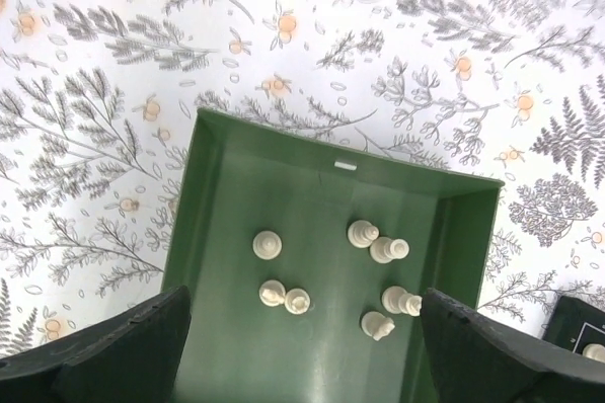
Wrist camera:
The lateral offset of the green tray at 287,399 from the gripper fingertips is 0.012 m to the left.
Depth-wise, along the approach, the green tray at 287,399 lies in front of the fingers by 0.016 m.
